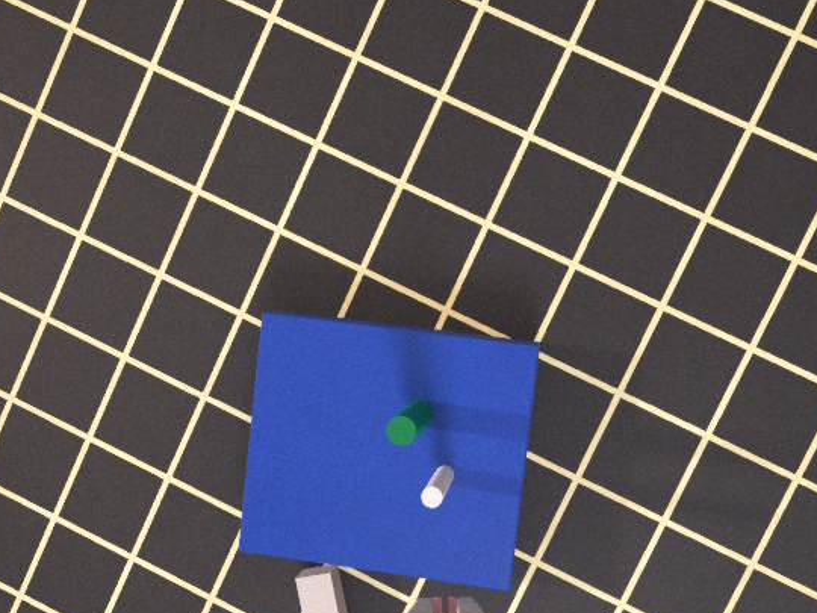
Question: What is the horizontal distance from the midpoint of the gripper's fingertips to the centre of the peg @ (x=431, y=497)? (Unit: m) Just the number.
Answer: 0.019

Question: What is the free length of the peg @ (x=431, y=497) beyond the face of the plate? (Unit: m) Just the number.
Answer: 0.028

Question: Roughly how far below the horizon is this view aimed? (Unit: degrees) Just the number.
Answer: 80

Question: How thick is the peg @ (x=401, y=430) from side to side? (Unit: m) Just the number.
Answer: 0.008

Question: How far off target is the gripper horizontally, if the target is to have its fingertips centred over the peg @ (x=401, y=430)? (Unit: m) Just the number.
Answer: 0.027

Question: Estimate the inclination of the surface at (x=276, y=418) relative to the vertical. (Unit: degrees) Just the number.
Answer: 90

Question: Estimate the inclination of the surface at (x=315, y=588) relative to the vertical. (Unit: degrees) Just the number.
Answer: 90

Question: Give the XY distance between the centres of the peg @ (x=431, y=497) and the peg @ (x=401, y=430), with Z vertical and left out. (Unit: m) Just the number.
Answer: 0.020

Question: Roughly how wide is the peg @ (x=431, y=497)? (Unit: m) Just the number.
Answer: 0.006

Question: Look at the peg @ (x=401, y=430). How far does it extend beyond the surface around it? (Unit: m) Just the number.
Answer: 0.033

